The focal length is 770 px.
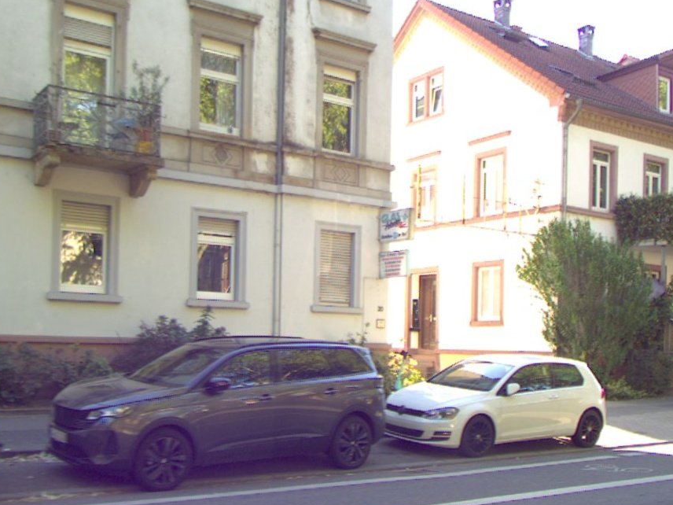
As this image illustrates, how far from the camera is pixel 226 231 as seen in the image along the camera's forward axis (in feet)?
55.5

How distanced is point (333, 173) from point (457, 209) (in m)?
4.82

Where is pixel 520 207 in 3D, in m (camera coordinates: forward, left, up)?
(24.00, -5.44, 1.24)

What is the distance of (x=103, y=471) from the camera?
340 inches

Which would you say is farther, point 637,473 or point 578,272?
point 578,272

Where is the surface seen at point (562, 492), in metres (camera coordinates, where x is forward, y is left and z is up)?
(7.95, -2.31, -2.36)

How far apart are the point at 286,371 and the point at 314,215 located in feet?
25.2

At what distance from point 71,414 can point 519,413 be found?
712cm

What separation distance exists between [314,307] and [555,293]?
8346 millimetres

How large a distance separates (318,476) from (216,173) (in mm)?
8908

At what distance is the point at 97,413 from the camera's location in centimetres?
822

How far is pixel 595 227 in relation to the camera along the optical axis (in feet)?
79.6

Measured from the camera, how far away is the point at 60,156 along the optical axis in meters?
14.5

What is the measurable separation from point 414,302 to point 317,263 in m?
10.8

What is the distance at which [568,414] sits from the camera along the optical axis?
514 inches

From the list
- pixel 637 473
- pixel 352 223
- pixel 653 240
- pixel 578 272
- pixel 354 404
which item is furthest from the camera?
pixel 653 240

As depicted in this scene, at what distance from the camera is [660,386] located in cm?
2318

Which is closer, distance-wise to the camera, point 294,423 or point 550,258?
point 294,423

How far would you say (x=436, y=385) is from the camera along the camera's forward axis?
12074mm

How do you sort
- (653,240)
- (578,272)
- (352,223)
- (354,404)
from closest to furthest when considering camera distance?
(354,404) < (352,223) < (578,272) < (653,240)

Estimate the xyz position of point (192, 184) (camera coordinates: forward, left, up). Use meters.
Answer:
(16.25, 3.05, 1.37)

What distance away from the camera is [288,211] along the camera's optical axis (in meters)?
17.5

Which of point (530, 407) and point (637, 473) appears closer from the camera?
point (637, 473)
